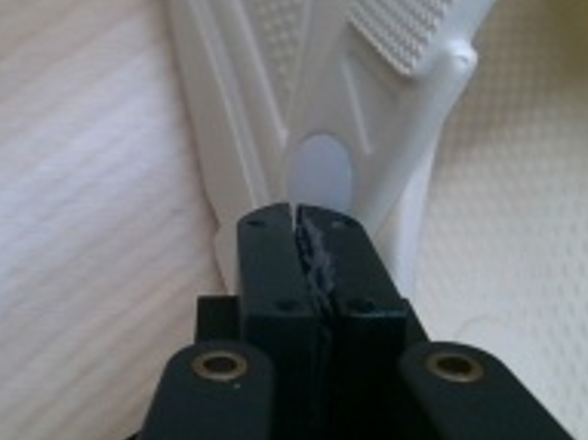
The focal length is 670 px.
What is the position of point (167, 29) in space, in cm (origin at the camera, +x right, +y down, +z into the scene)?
(-3.1, -4.7, 16.3)

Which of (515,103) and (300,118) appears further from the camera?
(515,103)

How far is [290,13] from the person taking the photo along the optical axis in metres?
0.126

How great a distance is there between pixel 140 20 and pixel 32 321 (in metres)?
0.077

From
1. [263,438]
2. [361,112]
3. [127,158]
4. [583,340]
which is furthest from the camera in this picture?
[583,340]

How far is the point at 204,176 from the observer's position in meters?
0.154

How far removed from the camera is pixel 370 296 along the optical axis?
85 millimetres

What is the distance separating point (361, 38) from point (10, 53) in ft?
0.281

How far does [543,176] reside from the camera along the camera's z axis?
187 mm

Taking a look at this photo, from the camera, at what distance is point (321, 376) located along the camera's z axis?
84 mm

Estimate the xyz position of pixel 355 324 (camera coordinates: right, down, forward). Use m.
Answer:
(0.007, 0.013, 0.081)

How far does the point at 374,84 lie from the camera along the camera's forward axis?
106 mm

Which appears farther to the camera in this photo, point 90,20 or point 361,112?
point 90,20

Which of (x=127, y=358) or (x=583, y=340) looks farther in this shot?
(x=583, y=340)

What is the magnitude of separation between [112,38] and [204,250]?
0.056 m

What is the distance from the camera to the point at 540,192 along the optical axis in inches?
7.33

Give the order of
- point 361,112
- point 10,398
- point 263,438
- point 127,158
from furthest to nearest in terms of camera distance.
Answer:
point 127,158 → point 10,398 → point 361,112 → point 263,438

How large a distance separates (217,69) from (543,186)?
97 mm

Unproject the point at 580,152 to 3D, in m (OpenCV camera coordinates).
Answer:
(0.077, -0.018, 0.191)

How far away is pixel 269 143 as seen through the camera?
13.3cm

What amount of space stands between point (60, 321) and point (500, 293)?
0.361 ft

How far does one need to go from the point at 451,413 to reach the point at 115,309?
91mm

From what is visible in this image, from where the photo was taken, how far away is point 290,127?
0.126 m
